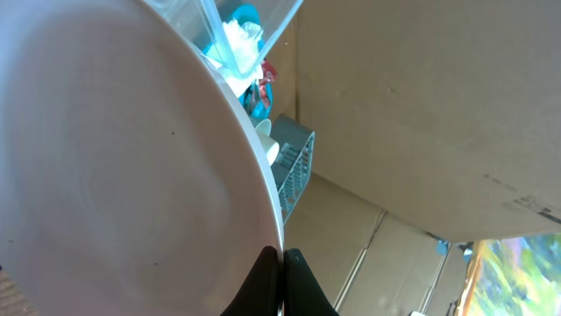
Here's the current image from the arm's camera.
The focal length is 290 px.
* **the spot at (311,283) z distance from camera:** 6.7 cm
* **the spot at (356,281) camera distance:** 123.0 cm
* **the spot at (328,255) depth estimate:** 125.5 cm
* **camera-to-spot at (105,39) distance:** 11.1 cm
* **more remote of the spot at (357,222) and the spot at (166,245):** The spot at (357,222)
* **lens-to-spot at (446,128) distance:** 60.2 cm
